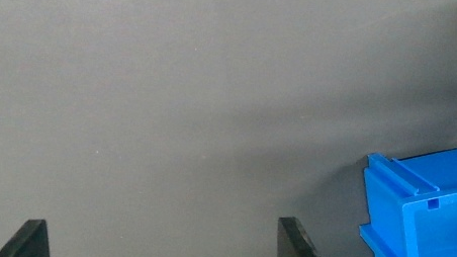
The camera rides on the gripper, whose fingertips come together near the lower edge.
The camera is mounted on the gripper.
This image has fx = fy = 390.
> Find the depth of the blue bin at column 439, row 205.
45.0 centimetres
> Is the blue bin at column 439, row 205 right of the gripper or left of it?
right
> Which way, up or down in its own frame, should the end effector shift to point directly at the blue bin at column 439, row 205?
down
